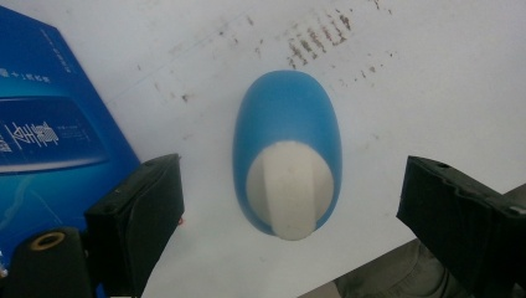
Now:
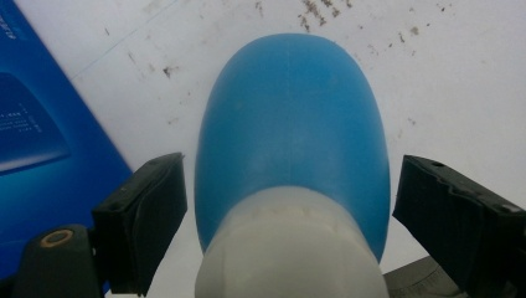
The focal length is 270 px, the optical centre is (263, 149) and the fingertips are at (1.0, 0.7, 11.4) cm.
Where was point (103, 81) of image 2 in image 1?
[132, 105]
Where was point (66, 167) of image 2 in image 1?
[106, 169]
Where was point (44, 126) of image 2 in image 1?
[91, 137]
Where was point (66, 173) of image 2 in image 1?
[106, 174]
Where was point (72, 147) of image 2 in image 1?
[110, 155]
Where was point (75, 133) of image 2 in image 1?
[111, 145]
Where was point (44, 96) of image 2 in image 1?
[90, 115]
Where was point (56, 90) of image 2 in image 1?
[97, 111]
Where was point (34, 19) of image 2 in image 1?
[82, 58]
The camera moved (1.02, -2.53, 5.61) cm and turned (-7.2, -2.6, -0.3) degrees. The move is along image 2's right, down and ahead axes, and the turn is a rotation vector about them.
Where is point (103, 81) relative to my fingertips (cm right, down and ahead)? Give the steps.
Match in image 1: (132, 105)
Lens distortion: small
Without the rotation = (132, 105) rotated by (7.2, 2.6, 0.3) degrees = (144, 70)
Shift in x = 144 - 103 = 41 px
Pixels from centre = 144 - 263 = -119 px
Depth = (focal length × move right - pixels from centre × move ahead) / shift = (270 × 1.02 - (-119) × 5.61) / 41 = (275.4 - (-667.59)) / 41 = 942.99 / 41 = 23.0 cm
Right of the camera = (x - centre x) × depth / focal length = (103 - 263) × 23.0 / 270 = -13.6 cm
Down from the camera = (y - centre y) × depth / focal length = (81 - 149) × 23.0 / 270 = -5.8 cm
Offset = (right, down, depth) - fingertips = (-13.6, -5.8, 23.0) - (1.0, 0.7, 11.4) = (-14.6, -6.5, 11.6) cm
Would the fingertips close on that exact spot? no
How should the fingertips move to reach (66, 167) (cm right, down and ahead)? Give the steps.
Match in image 1: (106, 169)
Lens distortion: small
Without the rotation = (106, 169) rotated by (7.2, 2.6, 0.3) degrees = (122, 134)
Shift in x = 122 - 66 = 56 px
Pixels from centre = 122 - 263 = -141 px
Depth = (focal length × move right - pixels from centre × move ahead) / shift = (270 × 1.02 - (-141) × 5.61) / 56 = (275.4 - (-791.01)) / 56 = 1066.41 / 56 = 19.0 cm
Right of the camera ≈ -14.0 cm
Down from the camera ≈ 1.3 cm
Offset = (right, down, depth) - fingertips = (-14.0, 1.3, 19.0) - (1.0, 0.7, 11.4) = (-15.0, 0.6, 7.6) cm
Would the fingertips close on that exact spot? no
